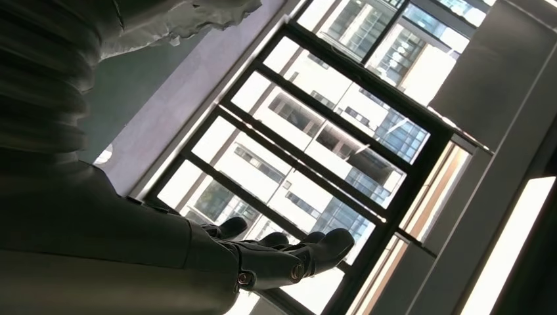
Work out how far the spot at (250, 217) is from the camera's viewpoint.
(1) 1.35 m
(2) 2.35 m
(2)
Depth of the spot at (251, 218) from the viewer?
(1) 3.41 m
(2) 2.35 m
(2)
